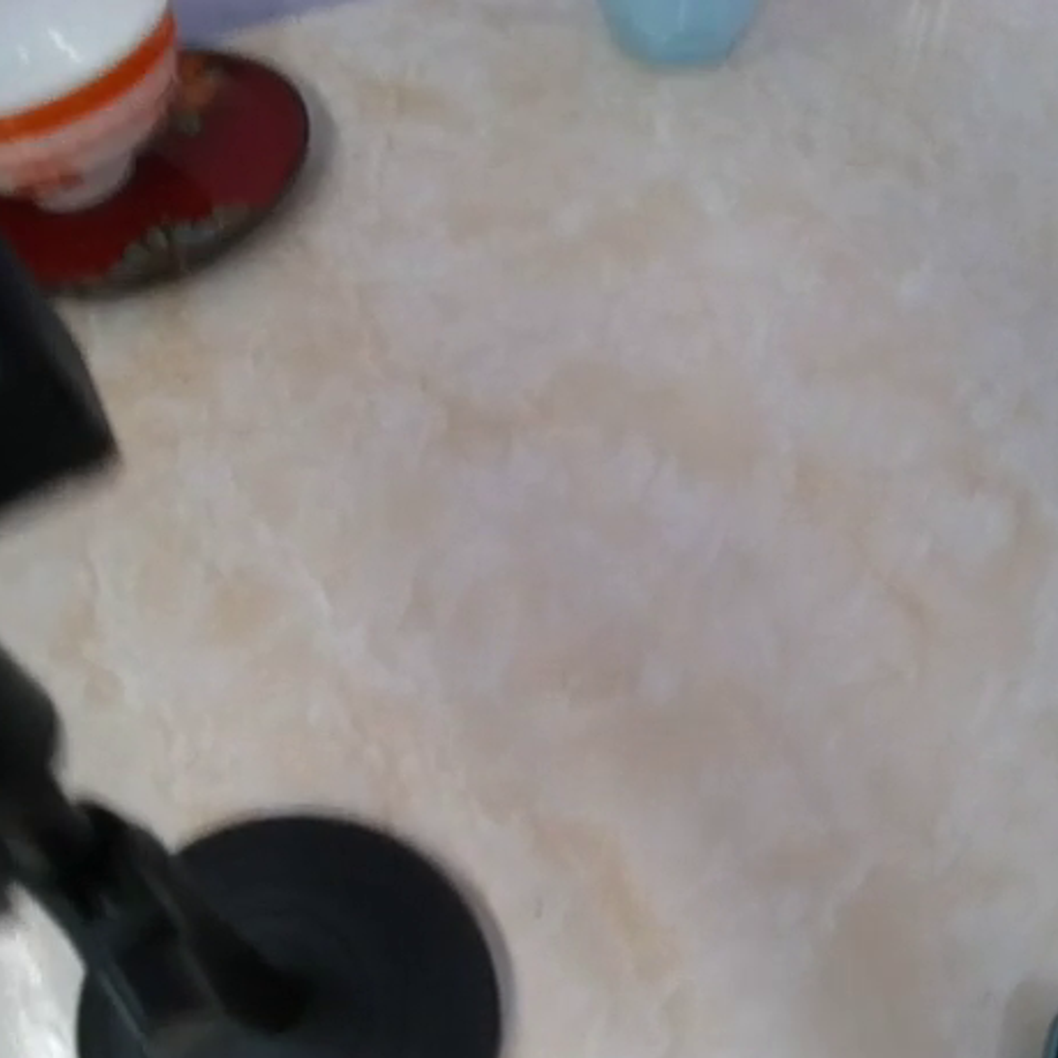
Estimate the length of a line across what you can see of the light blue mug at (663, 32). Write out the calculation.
Actual size ≈ 5.8 cm
Edges: (614, 32), (743, 32)
Size in the image = 743 - 614 = 129 px
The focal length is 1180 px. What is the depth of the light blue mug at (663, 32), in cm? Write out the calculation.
Depth = focal length * actual size / size in the image = 1180 * 5.8 / 129 = 53.1 cm
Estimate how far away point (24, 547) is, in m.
0.375
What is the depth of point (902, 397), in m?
0.408
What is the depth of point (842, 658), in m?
0.352
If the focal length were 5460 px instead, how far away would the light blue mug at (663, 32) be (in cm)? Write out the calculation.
Depth = focal length * actual size / size in the image = 5460 * 5.8 / 129 = 245.5 cm
